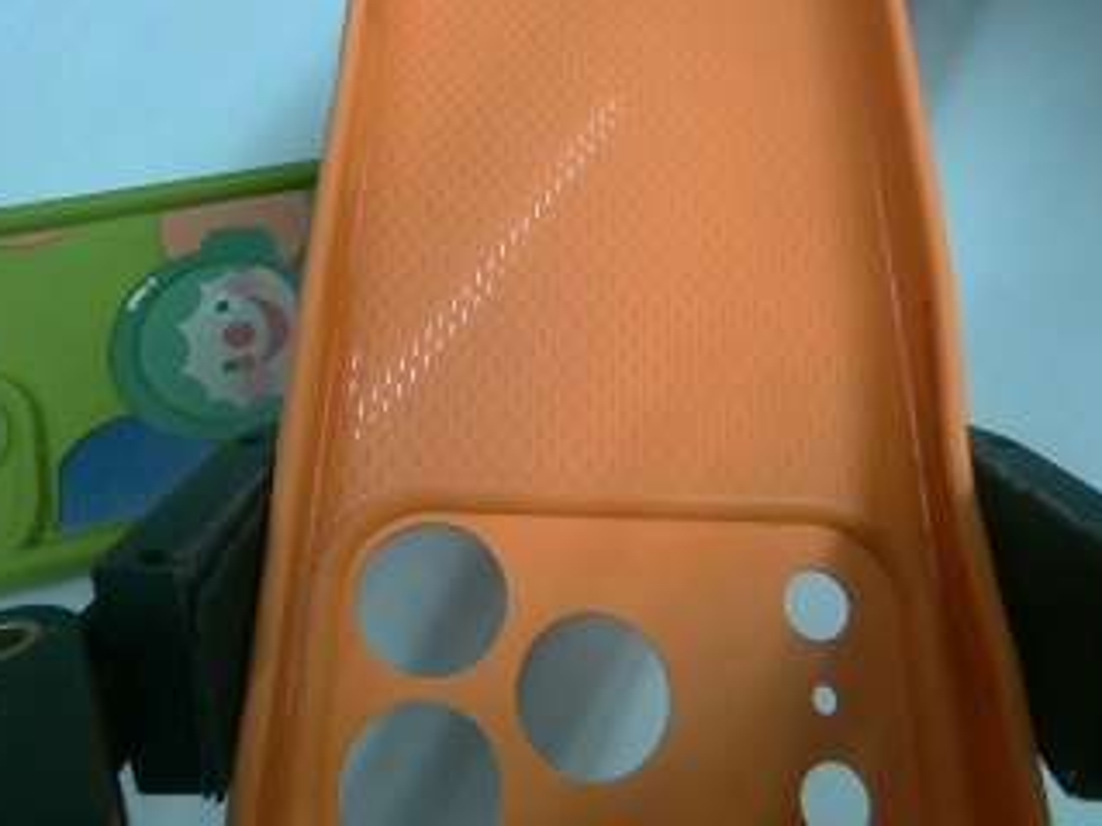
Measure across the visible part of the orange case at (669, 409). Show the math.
Real size: about 6.9 cm
Endpoints: (288, 409), (962, 409)
Size in pixels = 962 - 288 = 674 px
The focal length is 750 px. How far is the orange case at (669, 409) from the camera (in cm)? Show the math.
Distance from the camera = focal length * real size / size in pixels = 750 * 6.9 / 674 = 7.7 cm
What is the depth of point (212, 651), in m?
0.061
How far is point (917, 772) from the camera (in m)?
0.071
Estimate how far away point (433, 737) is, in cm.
13.5
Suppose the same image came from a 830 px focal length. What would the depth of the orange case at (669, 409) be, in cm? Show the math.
Distance from the camera = focal length * real size / size in pixels = 830 * 6.9 / 674 = 8.5 cm
